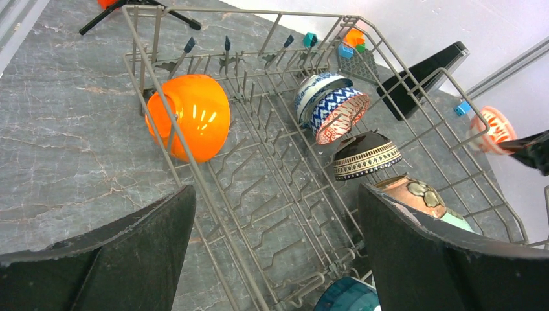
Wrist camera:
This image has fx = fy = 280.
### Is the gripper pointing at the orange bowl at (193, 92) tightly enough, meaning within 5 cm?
no

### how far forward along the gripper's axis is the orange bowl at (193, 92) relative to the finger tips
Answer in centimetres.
18.8

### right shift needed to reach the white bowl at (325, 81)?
yes

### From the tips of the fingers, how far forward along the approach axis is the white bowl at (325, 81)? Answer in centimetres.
30.3

